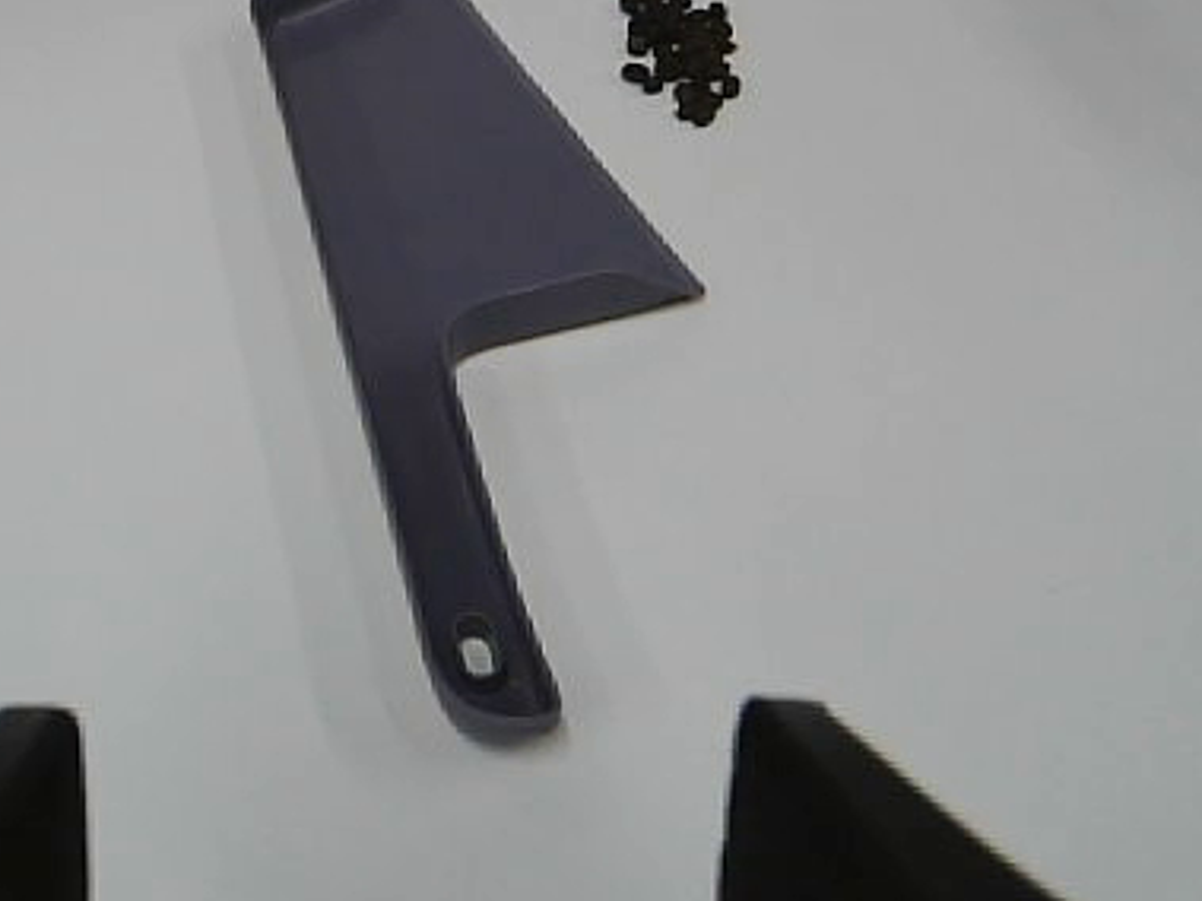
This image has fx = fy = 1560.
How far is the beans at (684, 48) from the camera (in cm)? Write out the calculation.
Physical size ≈ 4.1 cm
Endpoints: (625, 51), (736, 46)
Size in pixels = √((736 - 625)² + (51 - 46)²) = 111 px
Distance = focal length · physical size / size in pixels = 1560 · 4.1 / 111 = 57.6 cm
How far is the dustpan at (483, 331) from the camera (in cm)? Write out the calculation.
Physical size ≈ 11.6 cm
Endpoints: (351, 367), (694, 274)
Size in pixels = √((694 - 351)² + (367 - 274)²) = 355 px
Distance = focal length · physical size / size in pixels = 1560 · 11.6 / 355 = 51.0 cm
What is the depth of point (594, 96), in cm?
58.0
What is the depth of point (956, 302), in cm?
49.4
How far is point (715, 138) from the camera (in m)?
0.557
